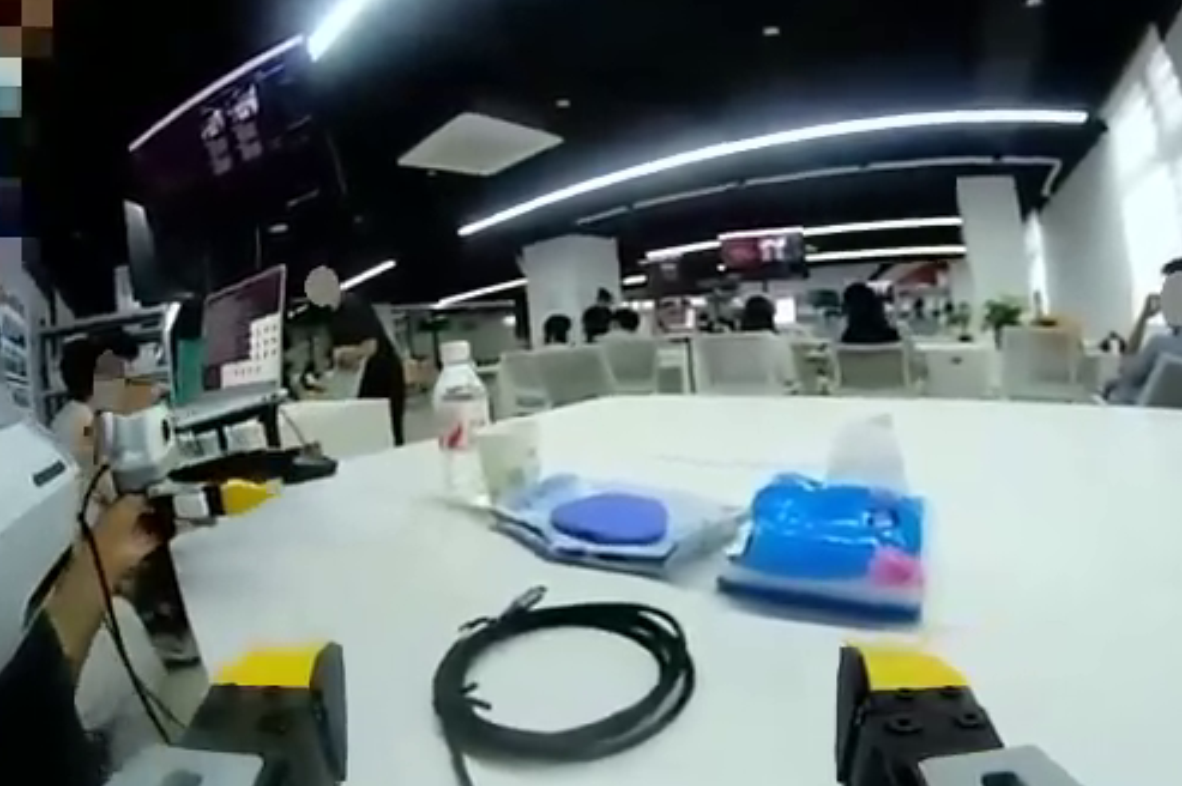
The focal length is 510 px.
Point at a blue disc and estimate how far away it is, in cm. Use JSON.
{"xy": [607, 518], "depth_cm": 43.2}
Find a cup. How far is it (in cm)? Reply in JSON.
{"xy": [511, 442], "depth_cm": 50.2}
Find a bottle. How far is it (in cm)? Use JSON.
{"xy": [463, 415], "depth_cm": 53.7}
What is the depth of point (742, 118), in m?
3.874
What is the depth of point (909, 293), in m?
4.394
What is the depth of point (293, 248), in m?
4.748
